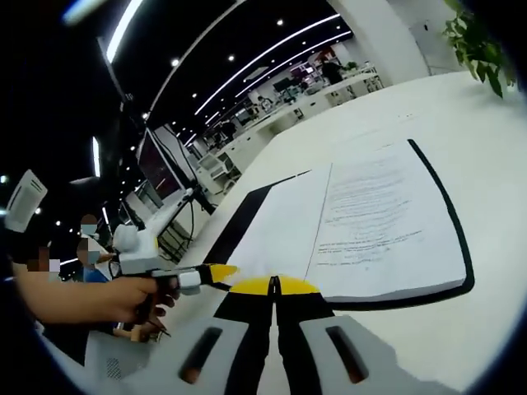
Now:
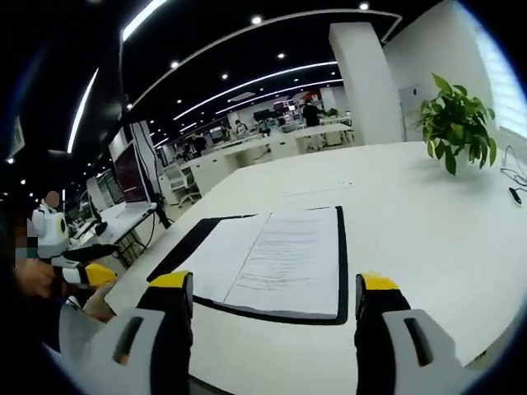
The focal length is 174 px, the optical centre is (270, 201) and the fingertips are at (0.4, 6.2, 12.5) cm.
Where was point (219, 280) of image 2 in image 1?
[290, 261]
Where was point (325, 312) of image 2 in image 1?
[451, 279]
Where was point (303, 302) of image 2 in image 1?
[423, 270]
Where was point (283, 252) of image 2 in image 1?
[366, 203]
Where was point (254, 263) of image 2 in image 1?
[331, 227]
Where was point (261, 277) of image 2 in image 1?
[348, 245]
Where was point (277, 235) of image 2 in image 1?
[349, 185]
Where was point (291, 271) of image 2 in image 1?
[387, 226]
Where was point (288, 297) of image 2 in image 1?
[398, 267]
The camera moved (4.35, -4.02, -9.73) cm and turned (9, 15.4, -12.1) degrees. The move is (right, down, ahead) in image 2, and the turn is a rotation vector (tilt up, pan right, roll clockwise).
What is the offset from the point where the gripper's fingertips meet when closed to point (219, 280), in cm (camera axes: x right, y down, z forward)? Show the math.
Same point in image 1: (290, 261)
Lens distortion: too large to triangulate
Depth by eye ≈ 31.0 cm
Right of the camera ≈ -10.1 cm
Down from the camera ≈ 15.5 cm
Offset = (right, down, depth) − fingertips = (-10.1, 15.5, 31.0) − (0.4, 6.2, 12.5) = (-10.5, 9.3, 18.5) cm
Between the fingers? no
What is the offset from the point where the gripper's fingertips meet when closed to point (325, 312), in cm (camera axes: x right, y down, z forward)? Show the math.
Same point in image 1: (451, 279)
Lens distortion: too large to triangulate
Depth by eye ≈ 19.5 cm
Right of the camera ≈ 7.6 cm
Down from the camera ≈ 15.1 cm
Offset = (right, down, depth) − fingertips = (7.6, 15.1, 19.5) − (0.4, 6.2, 12.5) = (7.2, 8.9, 7.0) cm
Between the fingers? no
